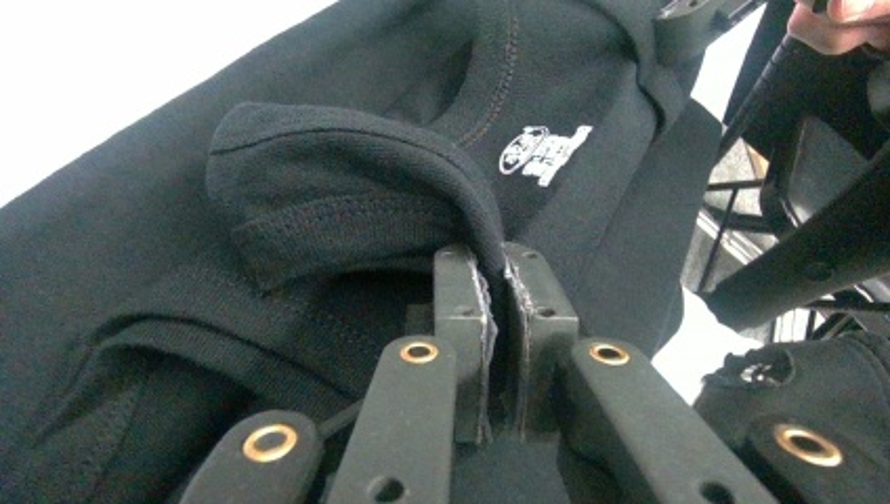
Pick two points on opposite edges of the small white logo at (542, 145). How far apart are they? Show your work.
Real span: about 1.9 cm
Opposite edges: (523, 129), (563, 163)
Span in the image = sqrt((563 - 523)^2 + (163 - 129)^2) = 52 px
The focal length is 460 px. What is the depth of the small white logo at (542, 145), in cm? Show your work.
Distance = focal length * real span / span in the image = 460 * 1.9 / 52 = 16.8 cm
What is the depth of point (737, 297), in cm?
45.2
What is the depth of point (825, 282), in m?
0.40
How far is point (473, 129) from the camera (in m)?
0.16
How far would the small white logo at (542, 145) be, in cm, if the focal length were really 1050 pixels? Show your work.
Distance = focal length * real span / span in the image = 1050 * 1.9 / 52 = 38.4 cm
